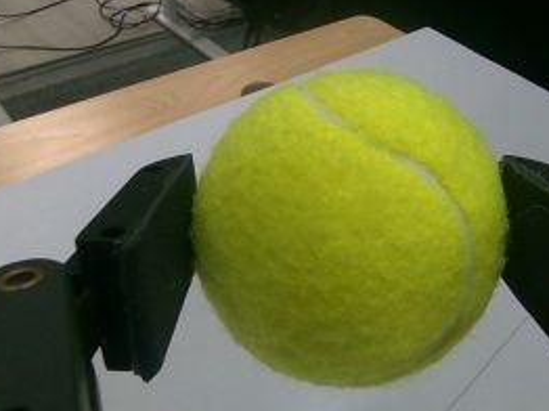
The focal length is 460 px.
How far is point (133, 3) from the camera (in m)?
1.976
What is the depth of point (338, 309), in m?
0.083
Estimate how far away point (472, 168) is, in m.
0.089
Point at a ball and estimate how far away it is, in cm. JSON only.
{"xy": [348, 227], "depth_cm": 8.1}
